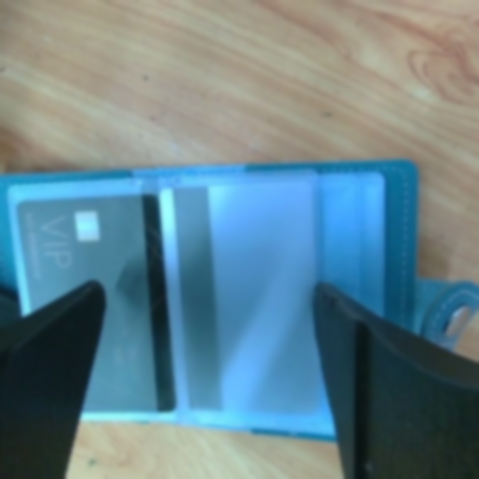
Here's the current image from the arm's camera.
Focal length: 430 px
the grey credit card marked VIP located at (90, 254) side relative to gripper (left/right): Left
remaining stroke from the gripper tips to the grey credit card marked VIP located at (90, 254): 1.7 cm
